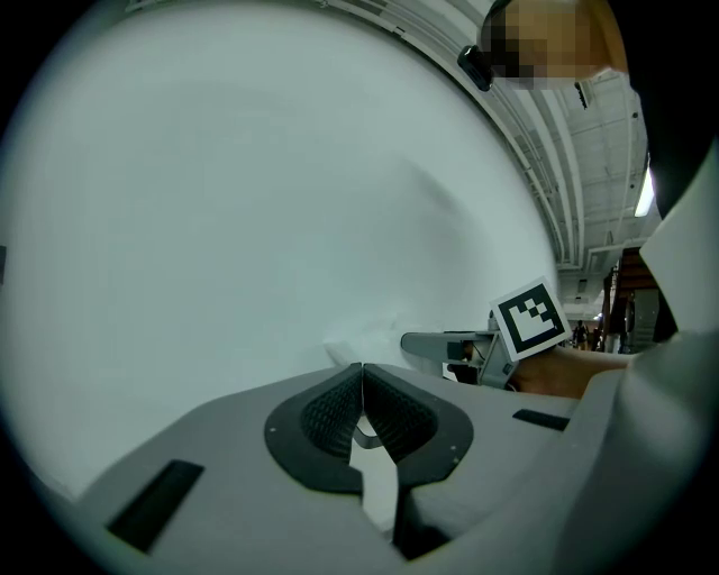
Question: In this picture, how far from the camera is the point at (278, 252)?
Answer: 20.6 centimeters.

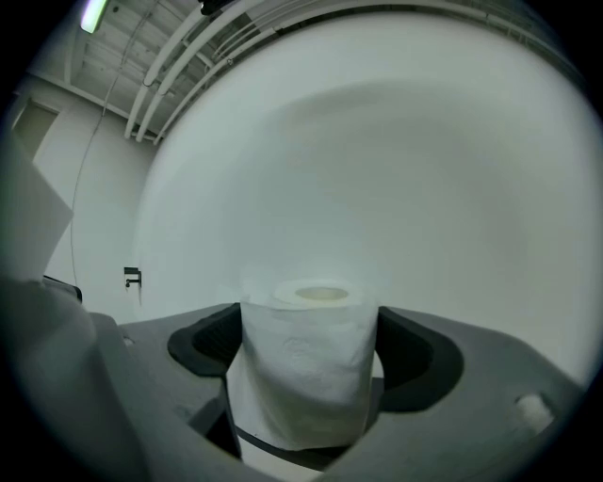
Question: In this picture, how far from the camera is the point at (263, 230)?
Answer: 18.1 centimeters.

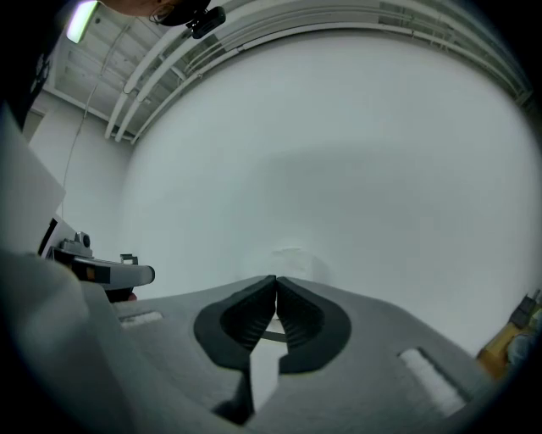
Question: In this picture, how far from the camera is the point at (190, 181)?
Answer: 45.5 centimeters.

